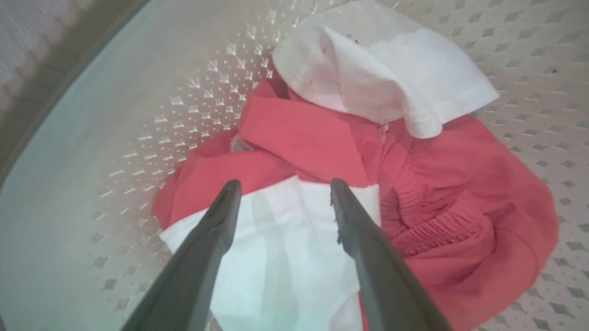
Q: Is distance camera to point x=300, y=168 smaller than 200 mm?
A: yes
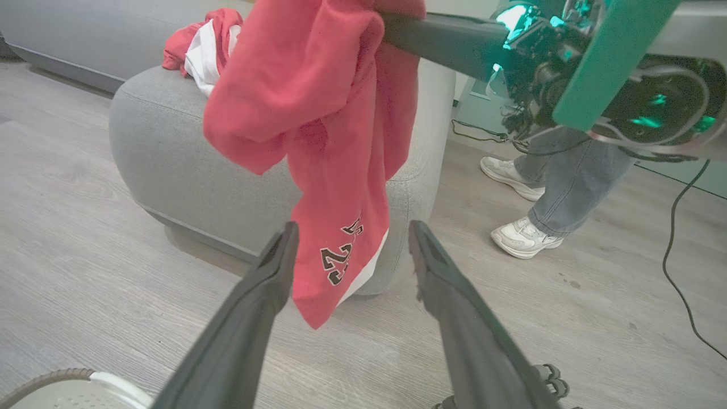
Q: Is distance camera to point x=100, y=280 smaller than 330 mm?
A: no
